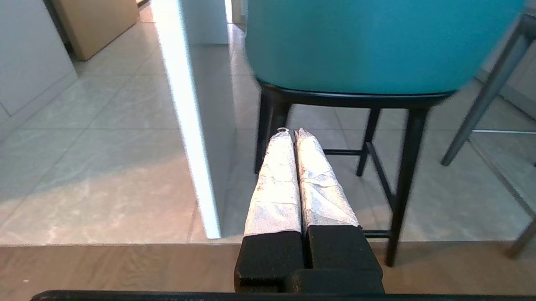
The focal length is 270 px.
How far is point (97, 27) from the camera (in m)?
1.96
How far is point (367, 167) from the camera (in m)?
1.09
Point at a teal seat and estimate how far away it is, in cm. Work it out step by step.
Location: (343, 46)
Endpoints: (246, 47), (493, 47)
Apparent size = 493 - 246 = 247 px
Physical size ≈ 35.0 cm
Depth = focal length × physical size / apparent size = 270 × 35.0 / 247 = 38.3 cm
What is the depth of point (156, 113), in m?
1.36
